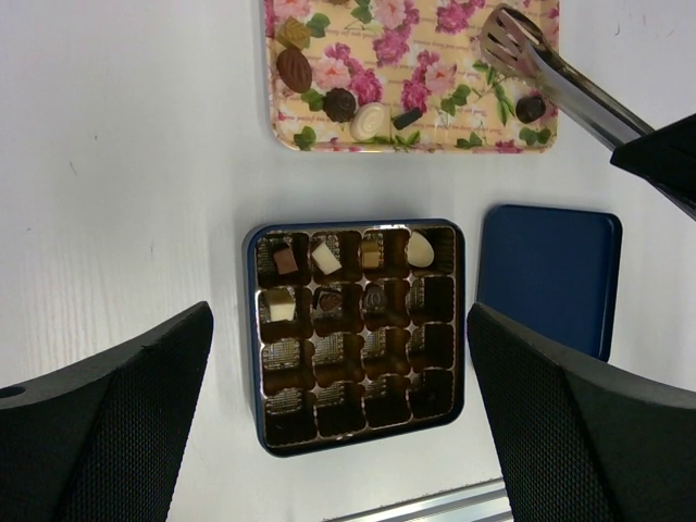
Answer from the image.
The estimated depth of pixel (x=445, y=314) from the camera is 15.2 in.
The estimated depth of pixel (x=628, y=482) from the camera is 2.6 in.
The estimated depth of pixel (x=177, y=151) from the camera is 13.3 in.
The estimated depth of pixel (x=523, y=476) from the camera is 4.2 in.
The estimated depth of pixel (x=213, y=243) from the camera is 13.9 in.
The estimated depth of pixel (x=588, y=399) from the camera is 3.0 in.
